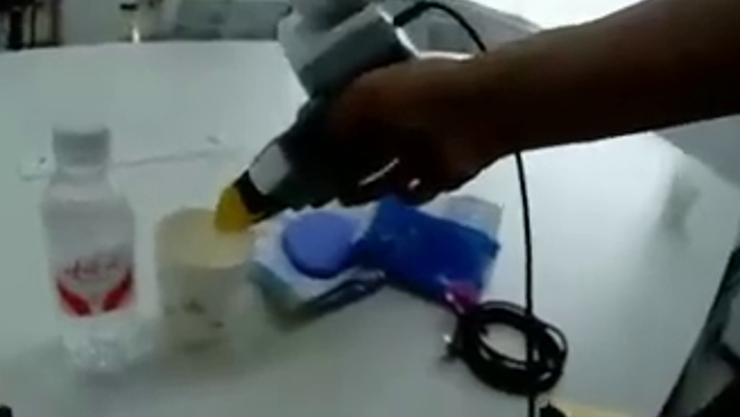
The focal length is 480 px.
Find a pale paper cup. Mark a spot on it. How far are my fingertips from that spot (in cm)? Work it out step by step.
Where the fingertips would meet: pixel (297, 367), depth ~ 12.4 cm
Pale paper cup: pixel (202, 261), depth ~ 31.4 cm
Ahead = object depth - fingertip depth = 31.4 - 12.4 = 19.0 cm
Right of the fingertips ~ -6.8 cm
Down from the fingertips ~ 0.3 cm
Straight-line distance = sqrt(ahead**2 + right**2 + down**2) = sqrt(19.0**2 + (-6.8)**2 + 0.3**2) = 20.2 cm
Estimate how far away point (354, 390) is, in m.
0.318
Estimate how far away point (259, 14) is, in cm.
124.2
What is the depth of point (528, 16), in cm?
230.3
